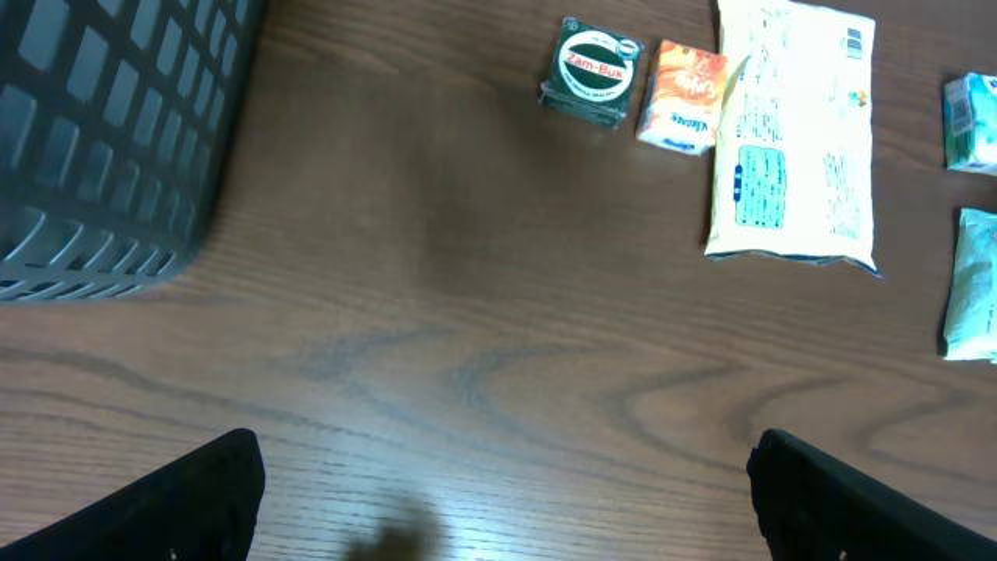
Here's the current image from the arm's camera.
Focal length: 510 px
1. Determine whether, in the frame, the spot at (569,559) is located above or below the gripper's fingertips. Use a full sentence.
In the frame, the spot at (569,559) is below the gripper's fingertips.
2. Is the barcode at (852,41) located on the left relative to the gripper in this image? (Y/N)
N.
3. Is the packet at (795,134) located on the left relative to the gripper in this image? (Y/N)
N.
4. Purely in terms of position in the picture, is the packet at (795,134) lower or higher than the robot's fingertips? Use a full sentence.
In the picture, the packet at (795,134) appears higher than the robot's fingertips.
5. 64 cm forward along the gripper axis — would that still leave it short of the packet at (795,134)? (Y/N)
N.
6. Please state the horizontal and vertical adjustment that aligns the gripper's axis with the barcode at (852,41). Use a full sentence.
To center the barcode at (852,41) on the tool axis, the gripper moves 26.4 cm to the right and 6.9 cm up.
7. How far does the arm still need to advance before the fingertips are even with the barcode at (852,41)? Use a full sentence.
The along-axis distance from the fingertips to the barcode at (852,41) works out to 34.8 cm.
